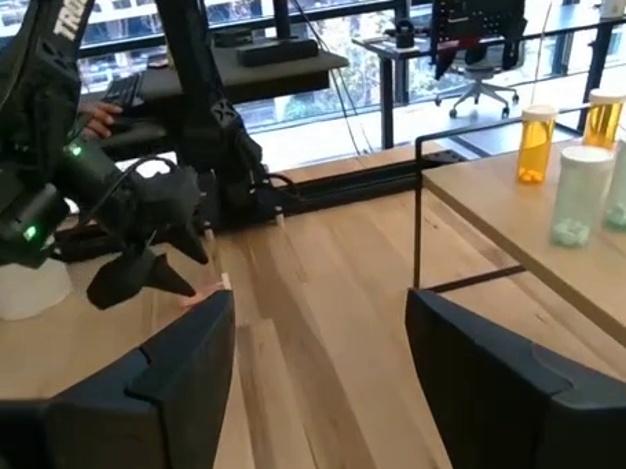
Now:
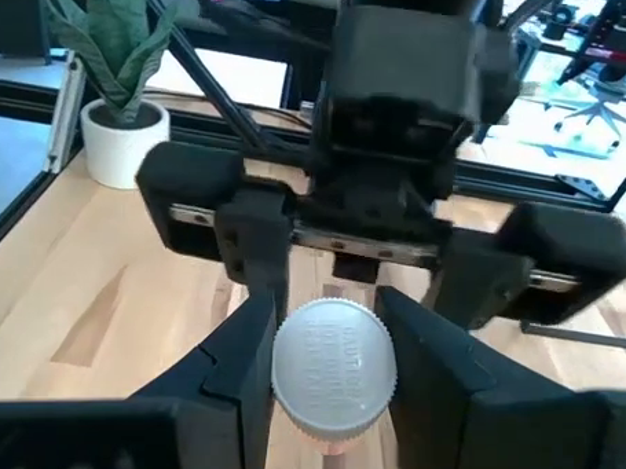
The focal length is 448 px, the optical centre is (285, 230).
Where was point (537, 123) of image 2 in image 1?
[436, 117]
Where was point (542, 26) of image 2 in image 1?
[393, 40]
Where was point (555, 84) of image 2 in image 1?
[434, 81]
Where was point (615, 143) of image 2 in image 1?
[505, 110]
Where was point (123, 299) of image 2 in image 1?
hidden
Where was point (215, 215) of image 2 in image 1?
moved
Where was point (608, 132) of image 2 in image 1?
[496, 103]
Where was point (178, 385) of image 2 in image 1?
on the gripper
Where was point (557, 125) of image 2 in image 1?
[452, 113]
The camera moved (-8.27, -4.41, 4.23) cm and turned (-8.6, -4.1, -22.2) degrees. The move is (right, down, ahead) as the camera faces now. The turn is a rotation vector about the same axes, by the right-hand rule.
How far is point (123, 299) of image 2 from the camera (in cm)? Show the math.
In image 1: hidden, so can't triangulate
Depth ≈ 39.8 cm
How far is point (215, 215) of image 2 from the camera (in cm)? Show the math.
In image 1: it moved, so can't triangulate
Depth ≈ 16.4 cm
